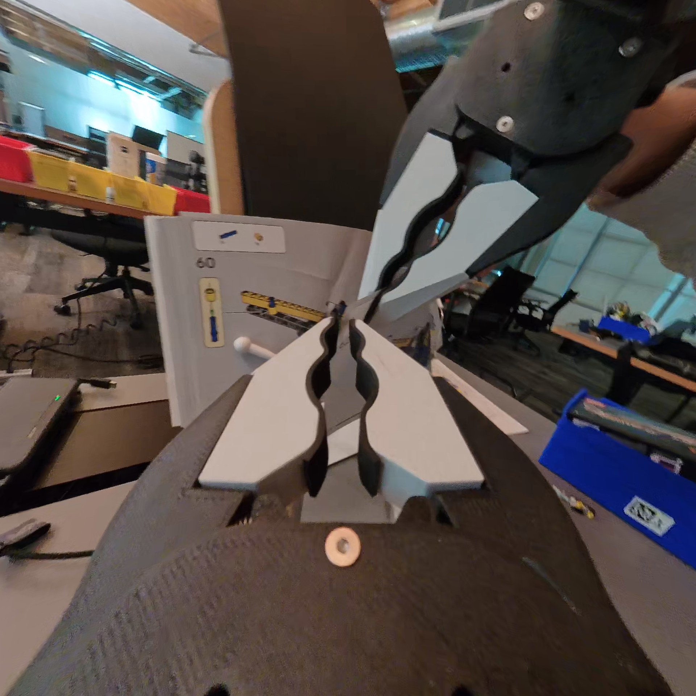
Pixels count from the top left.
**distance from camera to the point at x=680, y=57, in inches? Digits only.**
113.1

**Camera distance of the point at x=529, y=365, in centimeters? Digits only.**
360.0

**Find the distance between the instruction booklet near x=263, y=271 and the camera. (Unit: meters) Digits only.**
0.188

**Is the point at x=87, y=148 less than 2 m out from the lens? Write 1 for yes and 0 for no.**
0

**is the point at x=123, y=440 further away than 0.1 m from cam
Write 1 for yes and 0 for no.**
1

